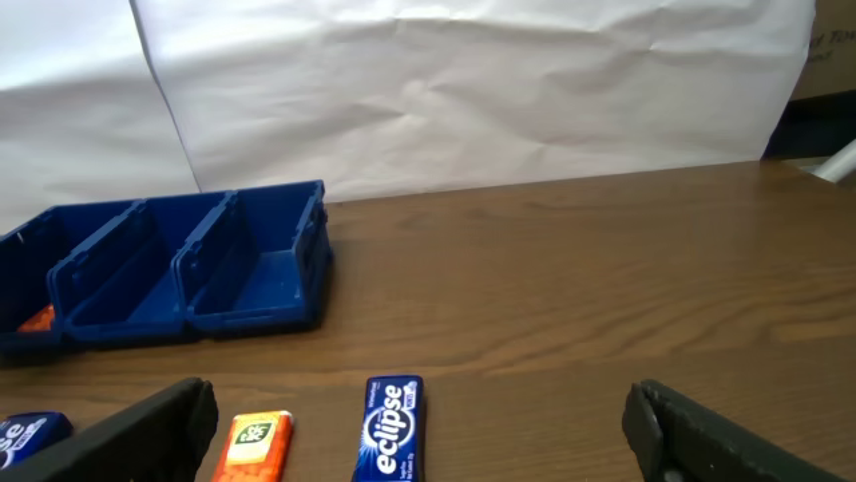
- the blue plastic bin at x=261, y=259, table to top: 3.3 in
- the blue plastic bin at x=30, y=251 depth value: 17.0 in
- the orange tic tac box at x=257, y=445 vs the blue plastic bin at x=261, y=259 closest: The orange tic tac box
